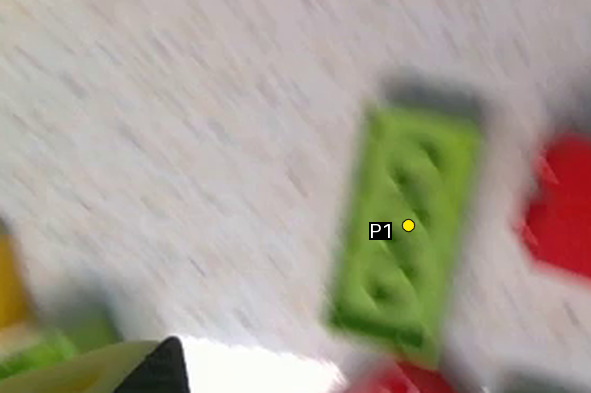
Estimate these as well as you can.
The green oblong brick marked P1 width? Best guess: 3.3 centimeters.
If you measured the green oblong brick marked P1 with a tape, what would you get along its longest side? Around 7.2 centimeters long.
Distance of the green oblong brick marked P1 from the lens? 22.4 centimeters or so.
